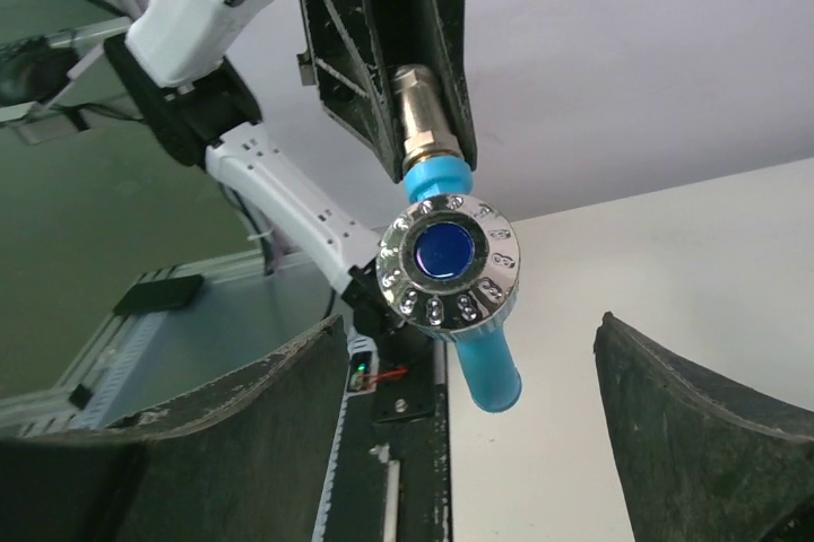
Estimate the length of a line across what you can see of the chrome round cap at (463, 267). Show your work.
Physical span ≈ 3.7 cm
Edges: (377, 267), (519, 267)
Span in pixels = 519 - 377 = 142 px
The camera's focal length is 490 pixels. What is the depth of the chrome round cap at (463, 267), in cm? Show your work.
Depth = focal length × physical span / span in pixels = 490 × 3.7 / 142 = 12.8 cm
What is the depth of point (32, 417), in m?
0.64
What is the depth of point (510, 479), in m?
0.46
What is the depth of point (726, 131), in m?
0.79
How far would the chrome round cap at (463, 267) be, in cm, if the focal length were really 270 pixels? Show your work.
Depth = focal length × physical span / span in pixels = 270 × 3.7 / 142 = 7.0 cm
